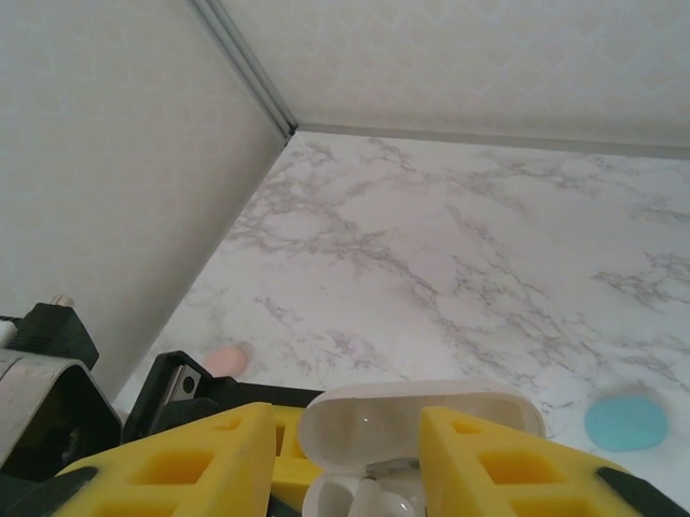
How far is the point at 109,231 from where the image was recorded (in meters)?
0.629

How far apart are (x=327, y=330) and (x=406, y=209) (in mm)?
203

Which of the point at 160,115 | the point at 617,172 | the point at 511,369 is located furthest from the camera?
the point at 160,115

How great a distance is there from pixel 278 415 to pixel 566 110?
1.807ft

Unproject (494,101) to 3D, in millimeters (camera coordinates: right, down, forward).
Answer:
(200, -213, 570)

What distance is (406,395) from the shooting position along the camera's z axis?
0.343 ft

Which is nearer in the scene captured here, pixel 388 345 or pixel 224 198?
pixel 388 345

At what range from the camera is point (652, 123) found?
19.21 inches

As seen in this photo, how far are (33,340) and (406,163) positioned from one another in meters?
0.598

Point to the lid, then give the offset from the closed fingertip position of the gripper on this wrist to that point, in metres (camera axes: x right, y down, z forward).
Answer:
[377, 414], offset (0.007, 0.004, 0.013)

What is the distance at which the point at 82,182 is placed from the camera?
58.4 centimetres

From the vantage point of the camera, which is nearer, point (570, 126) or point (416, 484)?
point (416, 484)

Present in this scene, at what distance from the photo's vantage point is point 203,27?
26.68 inches

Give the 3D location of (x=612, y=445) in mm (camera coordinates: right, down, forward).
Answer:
(220, 155, 345)

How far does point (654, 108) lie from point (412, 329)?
0.371 m

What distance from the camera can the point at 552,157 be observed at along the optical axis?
544 millimetres

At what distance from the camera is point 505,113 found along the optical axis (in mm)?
579

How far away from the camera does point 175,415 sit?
132 mm
